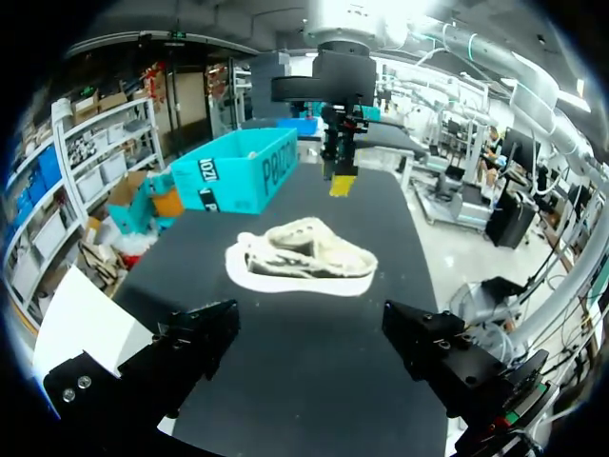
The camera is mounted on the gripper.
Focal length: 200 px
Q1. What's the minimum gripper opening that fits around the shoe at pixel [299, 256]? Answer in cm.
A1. ~12.1 cm

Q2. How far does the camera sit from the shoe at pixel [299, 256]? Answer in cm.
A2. ~26.9 cm

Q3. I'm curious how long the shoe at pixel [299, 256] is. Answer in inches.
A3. ~10.4 in

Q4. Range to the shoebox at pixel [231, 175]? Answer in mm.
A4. ~452 mm

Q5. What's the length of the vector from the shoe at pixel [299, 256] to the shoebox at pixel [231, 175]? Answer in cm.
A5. ~30.8 cm

